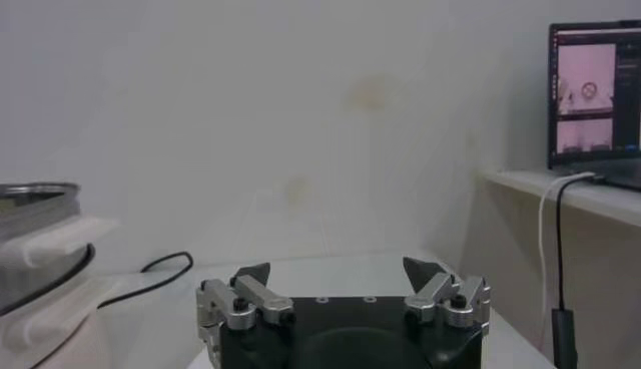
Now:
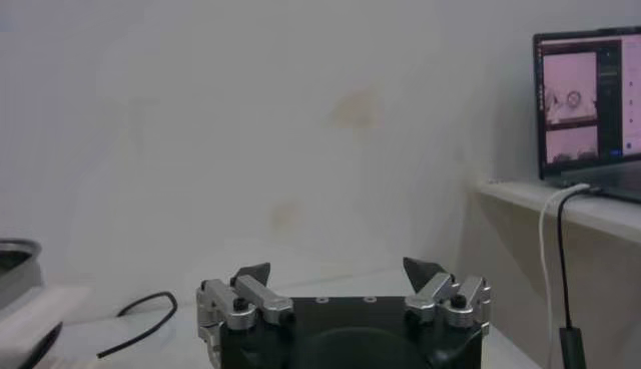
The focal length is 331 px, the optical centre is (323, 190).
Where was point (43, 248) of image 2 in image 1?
[80, 204]
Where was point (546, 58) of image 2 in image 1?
[561, 48]
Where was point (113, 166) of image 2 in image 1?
[144, 134]
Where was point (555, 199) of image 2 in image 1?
[556, 184]
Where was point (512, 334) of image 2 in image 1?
[515, 325]
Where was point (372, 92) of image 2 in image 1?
[386, 77]
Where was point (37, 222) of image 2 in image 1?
[76, 181]
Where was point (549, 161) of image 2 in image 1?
[559, 152]
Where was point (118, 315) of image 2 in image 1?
[141, 271]
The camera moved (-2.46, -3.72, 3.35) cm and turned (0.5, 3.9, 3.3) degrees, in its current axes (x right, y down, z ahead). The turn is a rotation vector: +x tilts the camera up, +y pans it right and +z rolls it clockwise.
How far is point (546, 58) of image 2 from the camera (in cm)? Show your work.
Same point in image 1: (561, 48)
Lens distortion: small
Corrected for the turn = (561, 48) rotated by (-0.5, -3.9, -3.3) degrees = (520, 45)
Parallax in x = 520 - 546 = -26 px
Pixels from centre = 520 - 323 = 197 px
Depth = (focal length × move right - pixels from centre × move ahead) / parallax = (331 × (-2.46) - 197 × 3.35) / (-26) = (-814.26 - 659.95) / (-26) = -1474.21 / (-26) = 56.7 cm
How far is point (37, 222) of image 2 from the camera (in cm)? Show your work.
Same point in image 1: (76, 181)
Lens distortion: small
Corrected for the turn = (76, 181) rotated by (-0.5, -3.9, -3.3) degrees = (39, 199)
Parallax in y = 199 - 222 = -23 px
Pixels from centre = 199 - 190 = 9 px
Depth = (focal length × move down - pixels from centre × move ahead) / parallax = (331 × (-3.72) - 9 × 3.35) / (-23) = (-1231.32 - 30.15) / (-23) = -1261.47 / (-23) = 54.8 cm
